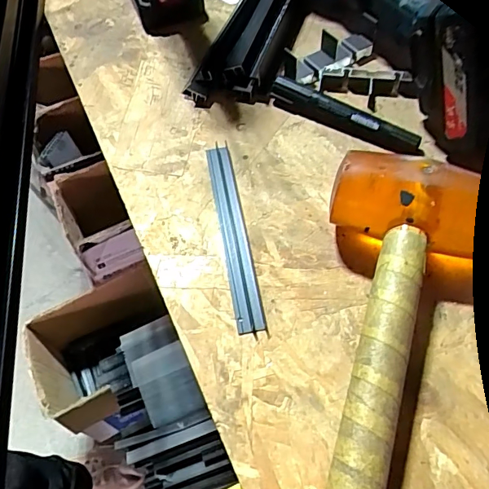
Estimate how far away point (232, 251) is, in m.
0.351
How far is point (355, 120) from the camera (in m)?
0.388
